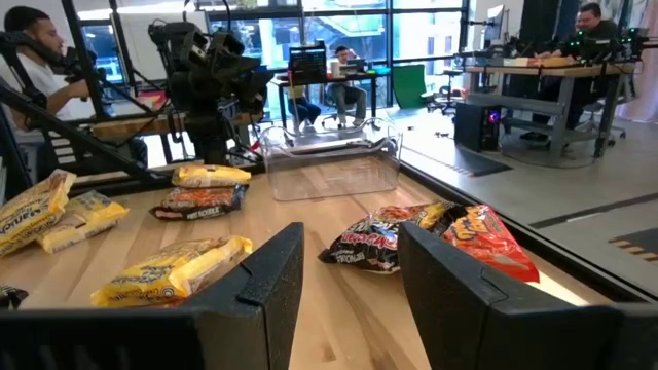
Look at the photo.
the red-orange Spicy Chicken packet at column 478, row 234 lateral displacement from the gripper axis: 16 centimetres right
remaining stroke from fingertips to the red-orange Spicy Chicken packet at column 478, row 234: 23 centimetres
